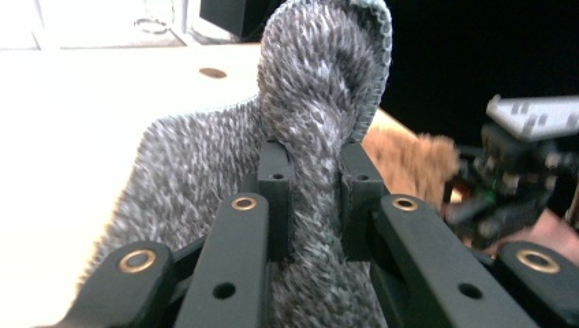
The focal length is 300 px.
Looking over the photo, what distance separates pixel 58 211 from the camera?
0.808 ft

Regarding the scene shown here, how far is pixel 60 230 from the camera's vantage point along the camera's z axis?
9.26 inches

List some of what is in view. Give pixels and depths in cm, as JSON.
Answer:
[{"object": "cloth", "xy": [321, 123], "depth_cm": 9.8}]

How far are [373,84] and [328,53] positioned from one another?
2.7 centimetres

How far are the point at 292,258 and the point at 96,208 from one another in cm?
24.0

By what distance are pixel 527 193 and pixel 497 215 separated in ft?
0.093

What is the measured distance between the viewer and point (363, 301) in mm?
87

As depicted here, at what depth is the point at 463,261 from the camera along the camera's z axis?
0.187 feet

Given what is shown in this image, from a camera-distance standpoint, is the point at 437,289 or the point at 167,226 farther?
the point at 167,226

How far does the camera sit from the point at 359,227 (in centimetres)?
8.7

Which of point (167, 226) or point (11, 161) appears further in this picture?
point (11, 161)

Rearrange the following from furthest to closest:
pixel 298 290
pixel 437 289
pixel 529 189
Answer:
pixel 529 189 → pixel 298 290 → pixel 437 289

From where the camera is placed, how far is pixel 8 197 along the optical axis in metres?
0.243

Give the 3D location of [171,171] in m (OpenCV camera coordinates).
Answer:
(-0.056, 0.003, 0.141)

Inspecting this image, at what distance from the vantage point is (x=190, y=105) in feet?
1.327

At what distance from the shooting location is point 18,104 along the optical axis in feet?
1.046

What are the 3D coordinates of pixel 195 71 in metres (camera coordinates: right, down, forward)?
(-0.150, -0.148, 0.474)

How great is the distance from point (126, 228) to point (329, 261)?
0.296 feet
